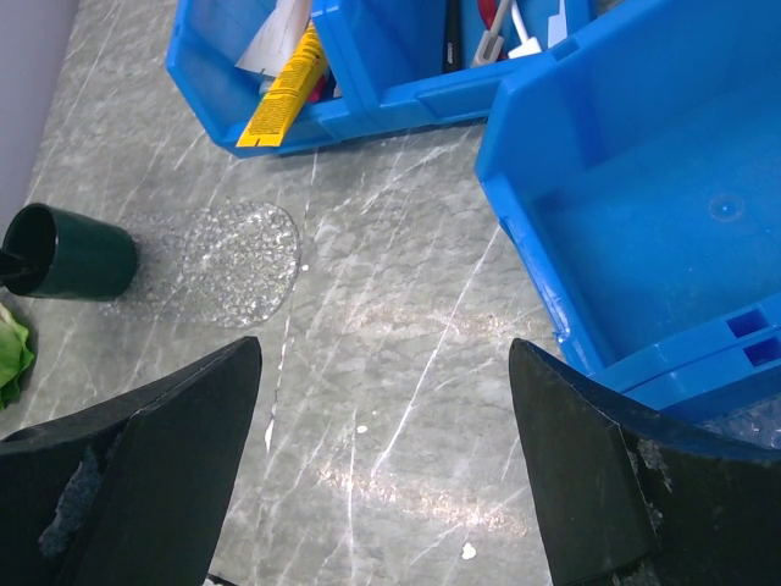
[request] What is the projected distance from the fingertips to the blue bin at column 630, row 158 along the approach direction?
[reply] 178 millimetres
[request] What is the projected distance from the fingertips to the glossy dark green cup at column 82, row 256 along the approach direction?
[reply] 227 millimetres
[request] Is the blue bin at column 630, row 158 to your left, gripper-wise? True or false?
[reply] False
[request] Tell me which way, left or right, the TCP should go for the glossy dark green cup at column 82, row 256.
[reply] Left
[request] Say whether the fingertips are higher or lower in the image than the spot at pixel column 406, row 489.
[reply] Higher
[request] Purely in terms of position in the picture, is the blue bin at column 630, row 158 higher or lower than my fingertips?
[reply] Higher
